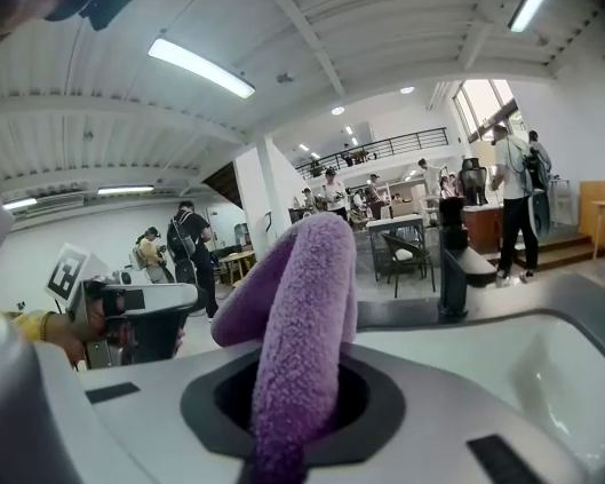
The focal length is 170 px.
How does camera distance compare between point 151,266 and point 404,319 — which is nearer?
point 404,319

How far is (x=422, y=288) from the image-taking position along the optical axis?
5.430ft

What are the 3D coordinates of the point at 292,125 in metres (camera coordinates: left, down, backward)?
(0.160, -1.961, -2.614)

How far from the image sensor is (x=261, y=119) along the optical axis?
8.640 feet

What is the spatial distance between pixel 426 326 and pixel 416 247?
1530 millimetres

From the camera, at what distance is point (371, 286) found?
2080mm

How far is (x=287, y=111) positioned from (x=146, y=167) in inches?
117.88

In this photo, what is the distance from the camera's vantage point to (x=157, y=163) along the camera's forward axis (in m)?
2.736

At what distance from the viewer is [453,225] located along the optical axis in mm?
226

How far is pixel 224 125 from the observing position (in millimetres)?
2484

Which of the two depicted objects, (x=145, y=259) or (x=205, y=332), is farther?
(x=145, y=259)

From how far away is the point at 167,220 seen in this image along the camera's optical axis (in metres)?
4.096

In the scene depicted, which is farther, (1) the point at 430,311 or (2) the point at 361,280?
(2) the point at 361,280

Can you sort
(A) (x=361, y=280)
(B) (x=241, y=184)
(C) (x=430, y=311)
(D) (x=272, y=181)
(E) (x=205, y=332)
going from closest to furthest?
(C) (x=430, y=311) → (E) (x=205, y=332) → (A) (x=361, y=280) → (D) (x=272, y=181) → (B) (x=241, y=184)

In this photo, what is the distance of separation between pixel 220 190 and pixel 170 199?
1.443 m

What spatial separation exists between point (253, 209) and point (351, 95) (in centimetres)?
277.0

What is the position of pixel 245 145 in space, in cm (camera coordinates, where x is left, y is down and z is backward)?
(105.5, -181.3, -293.7)

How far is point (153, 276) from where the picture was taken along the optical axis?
2439 mm

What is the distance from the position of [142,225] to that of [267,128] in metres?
4.036

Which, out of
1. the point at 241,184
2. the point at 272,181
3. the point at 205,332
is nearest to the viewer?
the point at 205,332

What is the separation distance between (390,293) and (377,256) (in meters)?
0.694

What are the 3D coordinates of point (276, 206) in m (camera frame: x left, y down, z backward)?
(0.447, -0.610, -2.915)

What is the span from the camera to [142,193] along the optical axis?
3.536 metres
